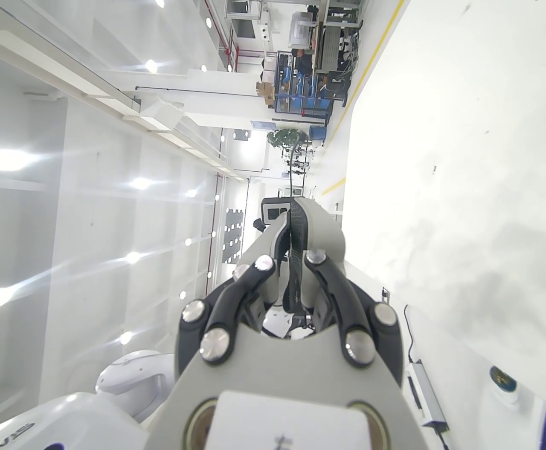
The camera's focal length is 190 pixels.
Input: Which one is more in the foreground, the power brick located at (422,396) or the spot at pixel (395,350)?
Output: The spot at pixel (395,350)
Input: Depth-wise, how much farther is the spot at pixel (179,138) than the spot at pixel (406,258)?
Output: About 4.83 m
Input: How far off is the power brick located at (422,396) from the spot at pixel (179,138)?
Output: About 6.27 m
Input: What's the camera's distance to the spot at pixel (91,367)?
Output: About 3.67 m
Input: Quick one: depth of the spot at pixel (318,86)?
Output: About 3.81 m
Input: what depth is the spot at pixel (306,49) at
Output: About 3.41 m
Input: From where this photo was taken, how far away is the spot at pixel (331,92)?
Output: About 3.63 m
